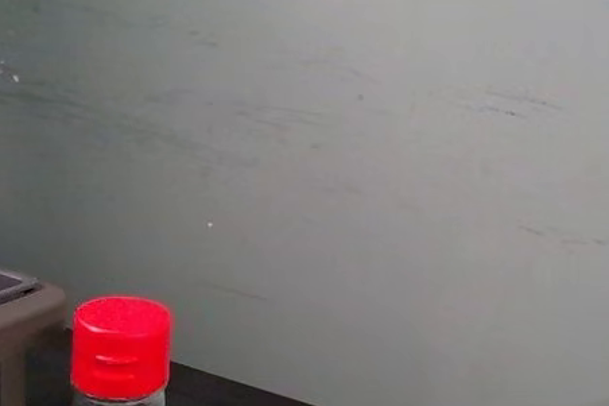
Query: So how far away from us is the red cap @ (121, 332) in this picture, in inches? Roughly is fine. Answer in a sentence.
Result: The distance from the camera to the red cap @ (121, 332) is 6 in.
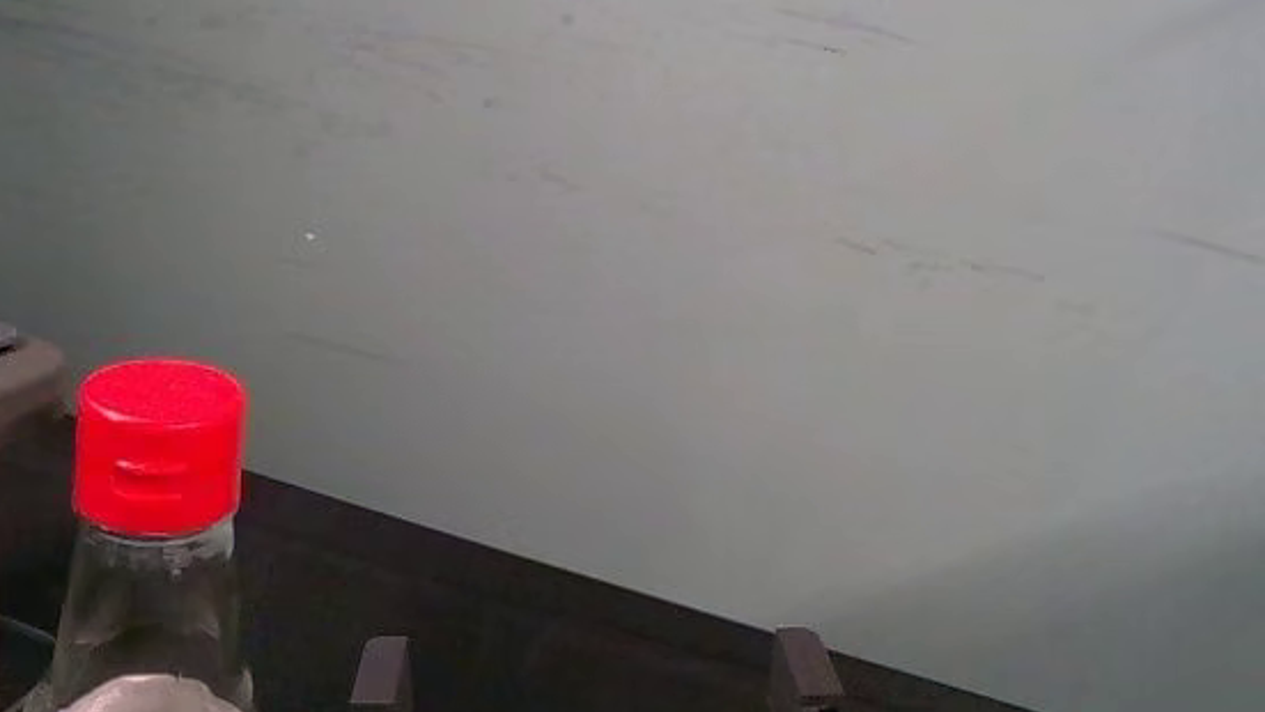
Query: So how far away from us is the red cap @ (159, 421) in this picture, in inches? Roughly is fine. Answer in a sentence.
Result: The distance from the camera to the red cap @ (159, 421) is 6 in.
